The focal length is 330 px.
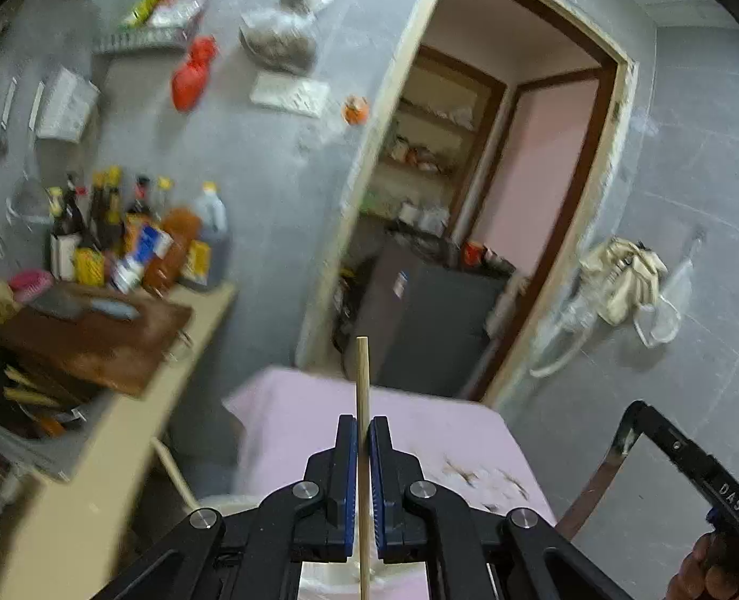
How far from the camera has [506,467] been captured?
19.92 inches

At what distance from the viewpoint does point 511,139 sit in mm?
1694

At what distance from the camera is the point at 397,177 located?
2.086m

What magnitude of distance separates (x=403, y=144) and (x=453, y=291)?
1.157 metres

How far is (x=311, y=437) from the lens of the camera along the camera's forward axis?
0.438 meters

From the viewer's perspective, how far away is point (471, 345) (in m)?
1.472

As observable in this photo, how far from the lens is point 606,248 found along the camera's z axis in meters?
0.809

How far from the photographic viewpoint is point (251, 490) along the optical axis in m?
0.336

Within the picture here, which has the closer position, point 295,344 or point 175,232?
point 175,232

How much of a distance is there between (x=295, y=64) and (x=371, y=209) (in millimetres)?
1430

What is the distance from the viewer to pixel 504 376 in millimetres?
1108

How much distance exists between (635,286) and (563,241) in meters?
0.306

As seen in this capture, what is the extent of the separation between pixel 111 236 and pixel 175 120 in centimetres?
32.1

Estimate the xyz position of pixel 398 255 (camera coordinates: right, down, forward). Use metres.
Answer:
(0.131, -0.200, 1.466)

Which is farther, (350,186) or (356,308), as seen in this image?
(356,308)

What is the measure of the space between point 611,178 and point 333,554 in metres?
1.207

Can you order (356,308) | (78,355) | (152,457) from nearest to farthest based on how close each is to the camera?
(152,457) → (78,355) → (356,308)

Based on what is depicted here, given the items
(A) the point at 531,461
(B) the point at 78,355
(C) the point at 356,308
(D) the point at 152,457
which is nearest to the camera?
(D) the point at 152,457

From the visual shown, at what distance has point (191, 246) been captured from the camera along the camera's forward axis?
2.171ft

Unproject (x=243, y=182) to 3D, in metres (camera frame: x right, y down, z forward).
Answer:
(-0.297, -0.291, 0.720)

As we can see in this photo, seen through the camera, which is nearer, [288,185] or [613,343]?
[288,185]

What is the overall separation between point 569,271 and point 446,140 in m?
1.476

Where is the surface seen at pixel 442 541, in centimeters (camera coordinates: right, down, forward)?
(1.6, 5.2, 5.6)
